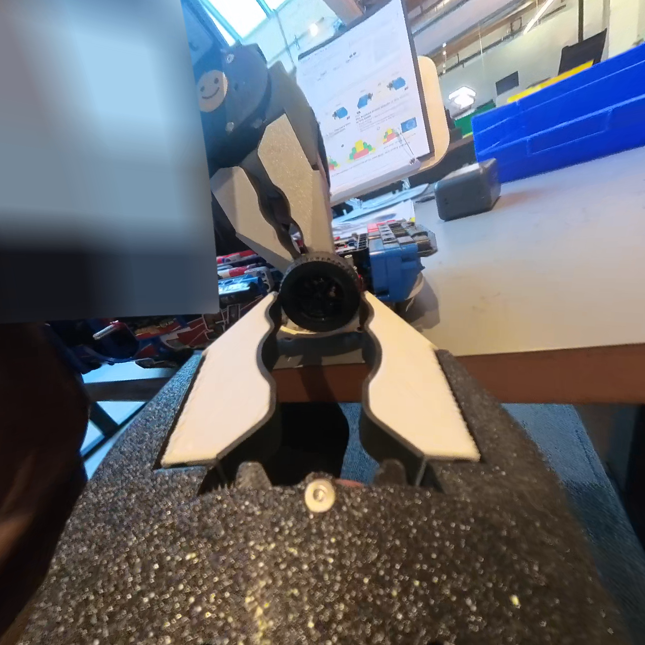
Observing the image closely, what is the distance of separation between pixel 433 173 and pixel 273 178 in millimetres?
1689

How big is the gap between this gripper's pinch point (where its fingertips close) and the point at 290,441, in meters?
0.130

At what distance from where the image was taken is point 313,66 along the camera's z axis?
712mm

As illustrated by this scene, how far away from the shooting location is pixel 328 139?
65.6cm

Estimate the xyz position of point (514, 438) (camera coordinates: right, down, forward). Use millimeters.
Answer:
(47, 28, 67)

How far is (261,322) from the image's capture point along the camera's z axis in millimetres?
109

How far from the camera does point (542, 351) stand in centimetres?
11.5

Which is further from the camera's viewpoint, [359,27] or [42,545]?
[359,27]

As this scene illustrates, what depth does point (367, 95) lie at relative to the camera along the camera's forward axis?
0.617m

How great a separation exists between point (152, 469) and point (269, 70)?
207 mm

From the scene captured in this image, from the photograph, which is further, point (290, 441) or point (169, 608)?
point (290, 441)

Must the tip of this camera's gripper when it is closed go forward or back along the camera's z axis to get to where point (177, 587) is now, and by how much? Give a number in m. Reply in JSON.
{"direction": "back", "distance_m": 0.112}

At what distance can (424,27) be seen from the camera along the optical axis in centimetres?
480.7

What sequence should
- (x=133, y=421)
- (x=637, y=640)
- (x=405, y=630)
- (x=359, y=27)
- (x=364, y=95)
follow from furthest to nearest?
1. (x=359, y=27)
2. (x=364, y=95)
3. (x=637, y=640)
4. (x=133, y=421)
5. (x=405, y=630)

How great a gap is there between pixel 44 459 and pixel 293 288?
0.198 meters

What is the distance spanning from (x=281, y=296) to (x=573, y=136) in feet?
1.466

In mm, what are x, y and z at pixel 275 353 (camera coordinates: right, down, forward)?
(-18, 12, 103)

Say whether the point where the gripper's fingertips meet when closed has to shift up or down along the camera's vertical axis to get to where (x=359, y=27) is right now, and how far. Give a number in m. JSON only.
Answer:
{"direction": "up", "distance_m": 0.717}

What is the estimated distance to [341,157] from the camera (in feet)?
2.112

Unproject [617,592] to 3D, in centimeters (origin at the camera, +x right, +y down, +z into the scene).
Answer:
(50.8, 46.4, 46.6)

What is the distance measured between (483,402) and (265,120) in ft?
0.596

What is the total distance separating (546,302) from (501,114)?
52.8cm

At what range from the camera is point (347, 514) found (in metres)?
0.049

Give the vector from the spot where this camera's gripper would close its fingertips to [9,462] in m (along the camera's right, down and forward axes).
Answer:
(-0.179, 0.095, 0.003)

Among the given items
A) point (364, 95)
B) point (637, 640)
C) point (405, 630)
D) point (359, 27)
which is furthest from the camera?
point (359, 27)

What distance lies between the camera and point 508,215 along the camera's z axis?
0.909ft

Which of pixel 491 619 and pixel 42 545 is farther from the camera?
pixel 42 545
